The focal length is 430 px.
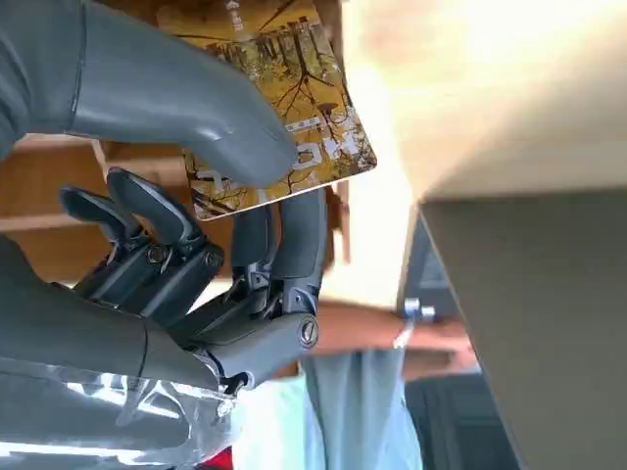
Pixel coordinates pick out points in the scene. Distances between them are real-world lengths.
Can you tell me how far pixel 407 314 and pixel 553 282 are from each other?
328 mm

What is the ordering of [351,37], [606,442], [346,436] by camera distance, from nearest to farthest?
[606,442] → [351,37] → [346,436]

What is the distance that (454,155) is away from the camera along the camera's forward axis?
333 mm

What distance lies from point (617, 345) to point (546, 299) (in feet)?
0.138

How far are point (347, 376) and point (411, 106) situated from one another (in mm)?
389

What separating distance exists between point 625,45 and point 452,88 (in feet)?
0.306

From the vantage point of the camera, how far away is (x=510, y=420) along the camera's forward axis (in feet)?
0.612

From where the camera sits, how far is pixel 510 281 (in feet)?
0.896

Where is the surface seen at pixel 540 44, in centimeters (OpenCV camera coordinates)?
(12.9, -10.9, 25.2)

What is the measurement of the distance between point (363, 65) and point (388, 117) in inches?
1.97

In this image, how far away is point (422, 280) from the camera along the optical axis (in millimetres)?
498

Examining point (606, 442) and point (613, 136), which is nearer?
point (606, 442)

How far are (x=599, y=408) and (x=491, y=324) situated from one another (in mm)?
62

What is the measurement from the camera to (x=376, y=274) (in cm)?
51.7

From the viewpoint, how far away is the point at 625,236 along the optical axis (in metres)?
0.307

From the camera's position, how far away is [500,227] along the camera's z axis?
13.05 inches

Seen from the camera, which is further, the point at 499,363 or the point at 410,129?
the point at 410,129

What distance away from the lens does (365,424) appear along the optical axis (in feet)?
1.748

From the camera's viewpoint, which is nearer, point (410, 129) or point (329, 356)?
point (410, 129)

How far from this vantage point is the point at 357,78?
0.267 metres

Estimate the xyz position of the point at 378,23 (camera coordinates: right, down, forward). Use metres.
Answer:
(0.035, -0.115, 0.235)

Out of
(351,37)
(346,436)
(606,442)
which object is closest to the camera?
(606,442)

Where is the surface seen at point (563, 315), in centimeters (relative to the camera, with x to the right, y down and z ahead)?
(13.7, 4.5, 24.3)
